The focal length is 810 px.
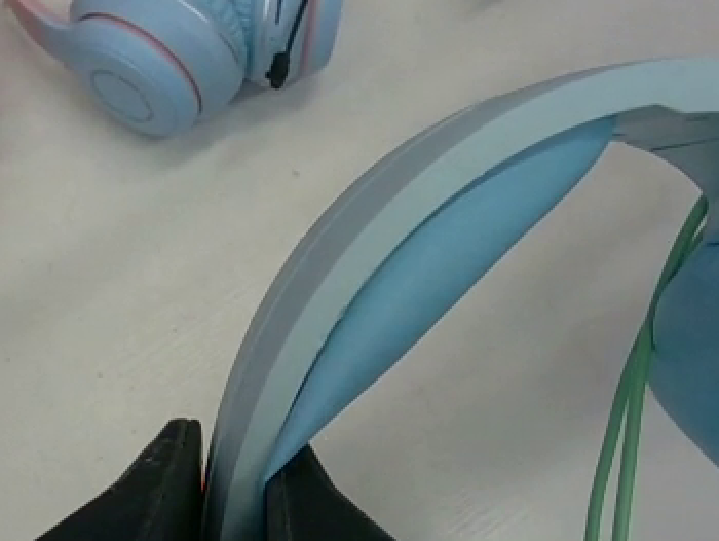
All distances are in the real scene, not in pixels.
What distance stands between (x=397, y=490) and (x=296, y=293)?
29.5 centimetres

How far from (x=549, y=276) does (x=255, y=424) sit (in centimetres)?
35.9

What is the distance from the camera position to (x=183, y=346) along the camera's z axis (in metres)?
0.384

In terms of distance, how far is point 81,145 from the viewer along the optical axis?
1.309 ft

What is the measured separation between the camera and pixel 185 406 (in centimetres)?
37.6

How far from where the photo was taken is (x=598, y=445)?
0.430 m

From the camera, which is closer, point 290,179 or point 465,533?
point 465,533

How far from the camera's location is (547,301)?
44.6 centimetres

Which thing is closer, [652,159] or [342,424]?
[342,424]

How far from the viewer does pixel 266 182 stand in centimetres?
42.1

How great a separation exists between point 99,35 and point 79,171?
0.076 metres

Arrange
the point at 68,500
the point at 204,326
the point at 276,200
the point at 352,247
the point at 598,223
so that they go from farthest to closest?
the point at 598,223 → the point at 276,200 → the point at 204,326 → the point at 68,500 → the point at 352,247

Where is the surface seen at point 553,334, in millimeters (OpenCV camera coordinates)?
(102, 35, 441)

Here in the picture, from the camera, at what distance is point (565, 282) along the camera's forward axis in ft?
1.483

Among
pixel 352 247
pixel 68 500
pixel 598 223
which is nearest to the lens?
pixel 352 247

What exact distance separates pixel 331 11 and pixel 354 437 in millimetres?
202

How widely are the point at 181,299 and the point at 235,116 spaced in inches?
4.08

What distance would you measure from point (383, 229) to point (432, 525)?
0.307 metres

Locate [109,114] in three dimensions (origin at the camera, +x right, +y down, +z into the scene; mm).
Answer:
(-123, -77, 392)

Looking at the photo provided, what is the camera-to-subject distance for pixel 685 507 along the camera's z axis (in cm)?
43.4

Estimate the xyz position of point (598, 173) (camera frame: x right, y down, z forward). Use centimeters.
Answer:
(13.4, -5.3, 47.9)

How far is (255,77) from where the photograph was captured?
0.387 metres

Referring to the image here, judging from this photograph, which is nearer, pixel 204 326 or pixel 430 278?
pixel 430 278
